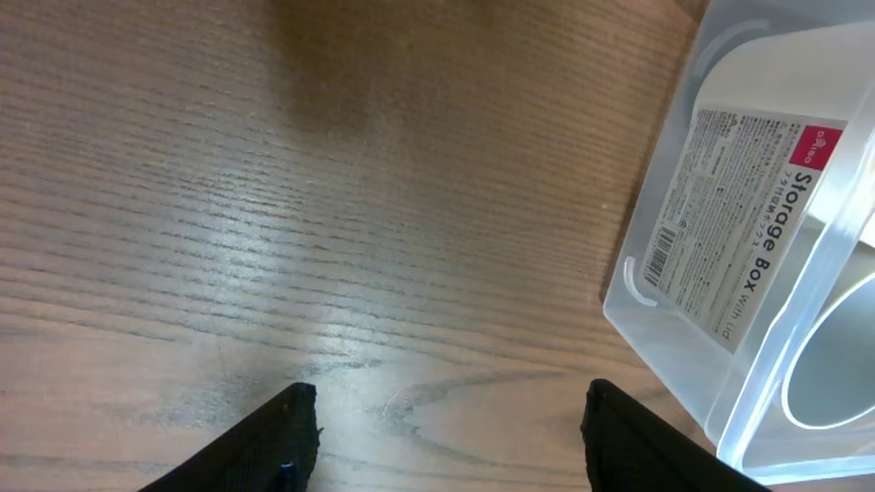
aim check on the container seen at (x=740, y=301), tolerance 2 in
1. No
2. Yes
1.
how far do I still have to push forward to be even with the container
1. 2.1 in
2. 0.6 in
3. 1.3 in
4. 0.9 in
1.
